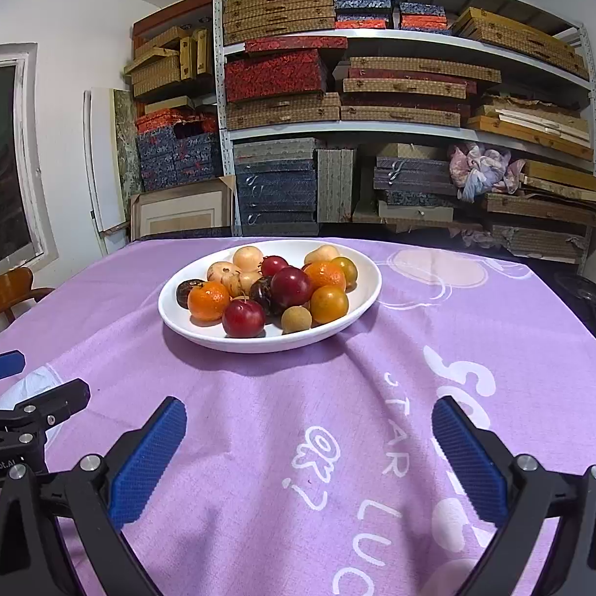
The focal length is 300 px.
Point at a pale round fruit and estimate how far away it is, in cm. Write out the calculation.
Location: (295, 319)
Endpoints: (281, 322), (311, 316)
Size in the image = √((311 − 281)² + (322 − 316)²) = 31 px
True size ≈ 2.8 cm
Depth = focal length × true size ÷ size in the image = 300 × 2.8 ÷ 31 = 27.1 cm
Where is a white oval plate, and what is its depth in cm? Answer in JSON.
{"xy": [292, 251], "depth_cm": 44.2}
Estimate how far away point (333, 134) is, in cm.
125.0
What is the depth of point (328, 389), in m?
0.234
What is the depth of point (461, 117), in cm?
100.1
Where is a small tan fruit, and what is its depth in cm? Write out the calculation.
Location: (327, 251)
Endpoints: (306, 256), (338, 251)
Size in the image = √((338 − 306)² + (256 − 251)²) = 32 px
True size ≈ 4.1 cm
Depth = focal length × true size ÷ size in the image = 300 × 4.1 ÷ 32 = 38.4 cm
